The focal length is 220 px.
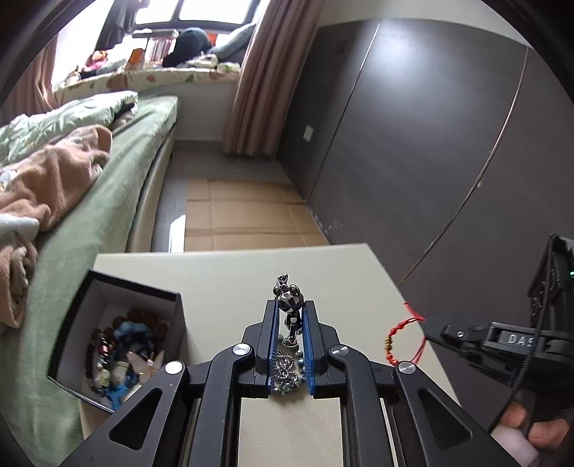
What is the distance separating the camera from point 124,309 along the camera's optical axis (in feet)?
0.588

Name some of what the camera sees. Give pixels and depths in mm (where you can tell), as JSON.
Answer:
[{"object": "white table", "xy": [222, 283], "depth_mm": 250}, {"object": "red bracelet", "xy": [402, 337]}, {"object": "black jewelry box", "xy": [118, 334], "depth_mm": 137}, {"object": "silver beaded necklace", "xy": [290, 305]}, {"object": "dark wardrobe wall", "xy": [431, 143], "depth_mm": 529}]

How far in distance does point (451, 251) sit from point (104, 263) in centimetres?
75.9

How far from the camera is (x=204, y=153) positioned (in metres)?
1.429

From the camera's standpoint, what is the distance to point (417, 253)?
24.55 inches

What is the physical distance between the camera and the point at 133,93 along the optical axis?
60.5 cm

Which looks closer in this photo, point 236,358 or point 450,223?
point 236,358

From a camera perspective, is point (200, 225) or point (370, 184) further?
point (200, 225)

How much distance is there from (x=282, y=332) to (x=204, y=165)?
4.503ft

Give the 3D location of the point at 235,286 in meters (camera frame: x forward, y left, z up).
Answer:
(0.253, 0.062, -0.043)

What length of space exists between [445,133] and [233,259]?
0.684 m

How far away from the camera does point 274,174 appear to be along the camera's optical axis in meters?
1.462

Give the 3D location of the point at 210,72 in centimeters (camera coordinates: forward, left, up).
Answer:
(105.0, 52.5, 118.2)

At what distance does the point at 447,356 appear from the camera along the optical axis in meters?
0.493

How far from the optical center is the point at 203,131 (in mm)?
1367

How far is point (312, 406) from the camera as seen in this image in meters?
0.175

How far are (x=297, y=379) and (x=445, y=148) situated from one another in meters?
0.695

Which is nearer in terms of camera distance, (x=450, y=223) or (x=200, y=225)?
(x=450, y=223)
